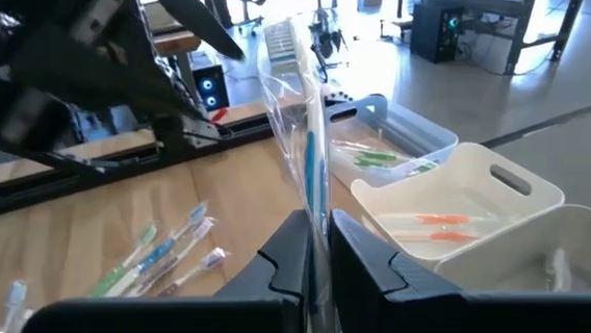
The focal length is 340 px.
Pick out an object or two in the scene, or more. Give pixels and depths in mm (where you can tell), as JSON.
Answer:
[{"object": "blue toothbrush", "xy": [310, 142], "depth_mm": 116}, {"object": "wrapped toothbrush", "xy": [315, 230]}]

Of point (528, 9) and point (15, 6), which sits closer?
point (15, 6)

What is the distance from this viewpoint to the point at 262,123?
2.278ft

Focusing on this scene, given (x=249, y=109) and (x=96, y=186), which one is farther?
(x=249, y=109)

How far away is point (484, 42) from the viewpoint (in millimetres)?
3134

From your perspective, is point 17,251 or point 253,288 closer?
point 253,288

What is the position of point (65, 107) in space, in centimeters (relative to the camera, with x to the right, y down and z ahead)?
(-13.0, -3.3, 18.8)

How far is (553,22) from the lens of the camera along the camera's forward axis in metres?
3.151

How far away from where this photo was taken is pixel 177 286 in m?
0.389

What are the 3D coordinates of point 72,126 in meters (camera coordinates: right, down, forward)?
(-0.131, -0.023, 0.196)

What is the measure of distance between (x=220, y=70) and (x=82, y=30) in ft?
7.076

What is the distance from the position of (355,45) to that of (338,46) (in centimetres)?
74.6

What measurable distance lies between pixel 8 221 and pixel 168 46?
3.691 feet

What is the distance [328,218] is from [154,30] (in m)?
1.747

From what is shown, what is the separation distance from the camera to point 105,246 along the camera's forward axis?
455 millimetres

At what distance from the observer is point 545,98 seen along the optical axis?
2.485 metres

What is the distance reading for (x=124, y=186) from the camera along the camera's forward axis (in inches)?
22.46

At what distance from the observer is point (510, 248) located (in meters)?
0.331
